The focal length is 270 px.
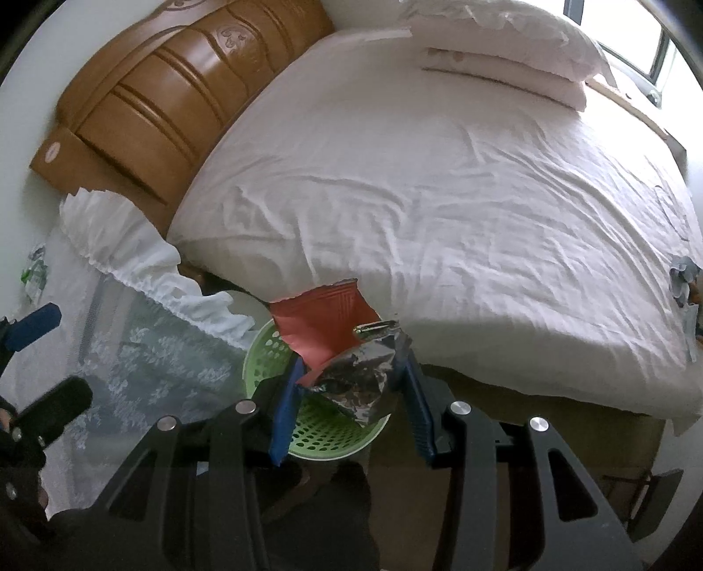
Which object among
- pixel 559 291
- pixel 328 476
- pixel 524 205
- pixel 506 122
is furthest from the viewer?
pixel 328 476

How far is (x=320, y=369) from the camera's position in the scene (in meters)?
0.099

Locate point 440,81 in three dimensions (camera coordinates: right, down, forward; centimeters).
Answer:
(29.8, -69.6, 66.7)

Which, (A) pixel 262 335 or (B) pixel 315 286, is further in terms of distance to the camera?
(B) pixel 315 286

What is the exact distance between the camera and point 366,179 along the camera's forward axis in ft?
1.864

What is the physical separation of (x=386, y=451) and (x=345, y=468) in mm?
157

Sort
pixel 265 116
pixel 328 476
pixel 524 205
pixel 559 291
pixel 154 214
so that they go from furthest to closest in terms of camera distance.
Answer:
pixel 328 476
pixel 265 116
pixel 154 214
pixel 524 205
pixel 559 291

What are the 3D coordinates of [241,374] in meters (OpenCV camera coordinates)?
(-0.214, 0.166, 0.485)

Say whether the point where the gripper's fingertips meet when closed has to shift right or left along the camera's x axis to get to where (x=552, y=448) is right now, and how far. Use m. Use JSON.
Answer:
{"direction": "right", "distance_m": 0.057}

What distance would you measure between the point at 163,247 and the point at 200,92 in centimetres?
66.5

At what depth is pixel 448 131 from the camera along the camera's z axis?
58.4cm

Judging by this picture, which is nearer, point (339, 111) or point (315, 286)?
point (315, 286)

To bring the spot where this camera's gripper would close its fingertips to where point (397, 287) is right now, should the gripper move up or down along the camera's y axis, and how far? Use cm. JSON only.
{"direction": "up", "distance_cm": 4.1}

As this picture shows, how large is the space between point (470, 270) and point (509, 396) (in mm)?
546

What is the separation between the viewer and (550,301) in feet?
1.318

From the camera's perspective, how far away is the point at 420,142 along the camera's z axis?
1.917 ft

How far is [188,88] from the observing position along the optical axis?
543 mm

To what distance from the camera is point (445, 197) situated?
520 millimetres

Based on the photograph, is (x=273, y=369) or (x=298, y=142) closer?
(x=273, y=369)

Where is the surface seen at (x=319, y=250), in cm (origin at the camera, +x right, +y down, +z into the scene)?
(-6.1, -7.7, 52.6)

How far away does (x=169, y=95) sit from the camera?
0.503 meters

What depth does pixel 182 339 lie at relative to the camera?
0.366 metres

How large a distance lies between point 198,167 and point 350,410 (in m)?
0.908

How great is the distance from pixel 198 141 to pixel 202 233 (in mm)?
350

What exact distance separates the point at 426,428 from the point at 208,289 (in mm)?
689

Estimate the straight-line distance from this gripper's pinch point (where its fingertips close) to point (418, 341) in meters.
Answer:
0.378

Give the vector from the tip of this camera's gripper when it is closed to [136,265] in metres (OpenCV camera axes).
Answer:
(-0.286, -0.069, 0.149)
